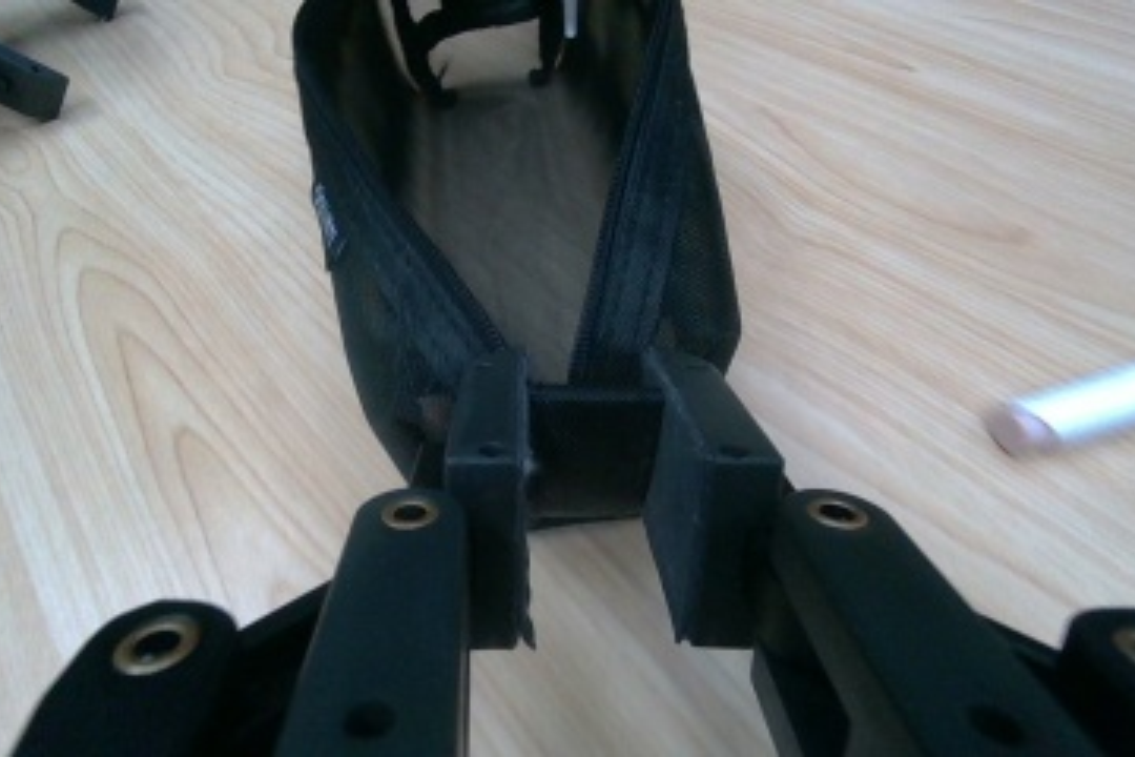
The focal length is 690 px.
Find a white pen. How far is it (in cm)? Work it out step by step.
Location: (1127, 399)
Endpoints: (1082, 378), (1099, 436)
Size in pixels = sqrt((1099 - 1082)^2 + (436 - 378)^2) = 60 px
Actual size: about 1.4 cm
Distance from the camera = focal length * actual size / size in pixels = 690 * 1.4 / 60 = 16.1 cm
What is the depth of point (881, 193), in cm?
21.9
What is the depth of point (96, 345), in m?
0.213
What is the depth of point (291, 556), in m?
0.164
